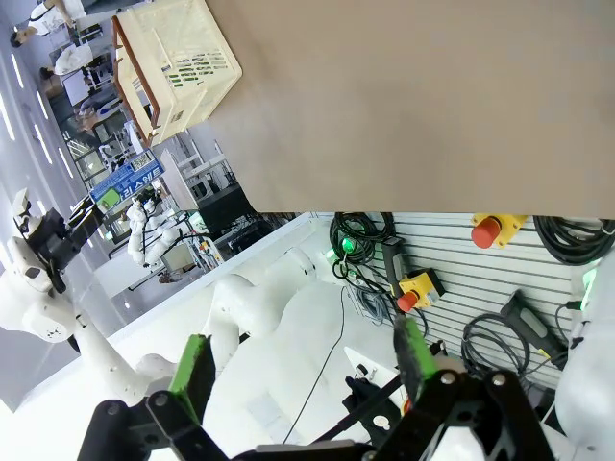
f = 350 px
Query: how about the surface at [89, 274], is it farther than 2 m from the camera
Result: yes
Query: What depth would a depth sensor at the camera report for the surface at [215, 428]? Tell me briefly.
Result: The surface at [215, 428] sits about 1.91 m away.
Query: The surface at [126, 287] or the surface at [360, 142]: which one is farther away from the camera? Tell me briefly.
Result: My answer is the surface at [126, 287].
